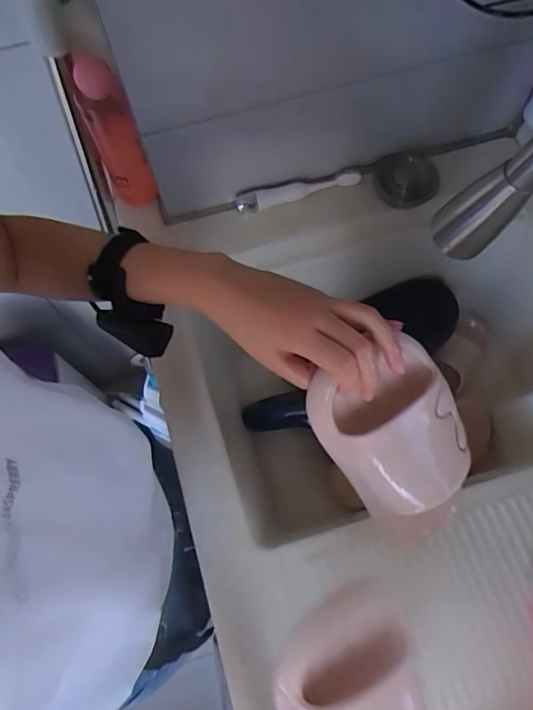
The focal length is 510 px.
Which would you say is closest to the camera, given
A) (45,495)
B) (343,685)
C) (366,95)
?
(45,495)

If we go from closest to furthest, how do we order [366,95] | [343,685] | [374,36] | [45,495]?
[45,495]
[343,685]
[374,36]
[366,95]

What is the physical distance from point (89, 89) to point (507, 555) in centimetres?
68.1

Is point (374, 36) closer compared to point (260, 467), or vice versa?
point (374, 36)

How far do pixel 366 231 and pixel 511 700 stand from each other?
54.5 cm

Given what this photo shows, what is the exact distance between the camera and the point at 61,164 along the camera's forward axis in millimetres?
721

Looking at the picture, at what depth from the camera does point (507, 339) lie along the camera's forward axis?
0.750m

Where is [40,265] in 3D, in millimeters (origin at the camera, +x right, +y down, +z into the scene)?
(-197, -78, 443)

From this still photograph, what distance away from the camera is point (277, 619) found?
519mm

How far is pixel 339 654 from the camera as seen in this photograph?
347mm

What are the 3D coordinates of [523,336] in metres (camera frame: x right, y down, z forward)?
(0.371, -0.026, 0.730)

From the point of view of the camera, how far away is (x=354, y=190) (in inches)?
26.69

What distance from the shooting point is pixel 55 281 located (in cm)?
44.8

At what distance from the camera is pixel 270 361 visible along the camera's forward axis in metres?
0.377

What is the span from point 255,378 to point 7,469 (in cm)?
46.8

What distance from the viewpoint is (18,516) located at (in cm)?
27.9

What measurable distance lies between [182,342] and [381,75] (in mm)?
382

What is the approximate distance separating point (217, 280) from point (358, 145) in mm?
386

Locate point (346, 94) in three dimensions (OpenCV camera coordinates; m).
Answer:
(0.092, -0.299, 0.582)

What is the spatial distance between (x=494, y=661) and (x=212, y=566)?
0.301 metres

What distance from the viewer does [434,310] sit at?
0.804 m

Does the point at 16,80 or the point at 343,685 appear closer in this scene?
the point at 343,685

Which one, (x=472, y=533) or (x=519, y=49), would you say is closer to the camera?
(x=472, y=533)
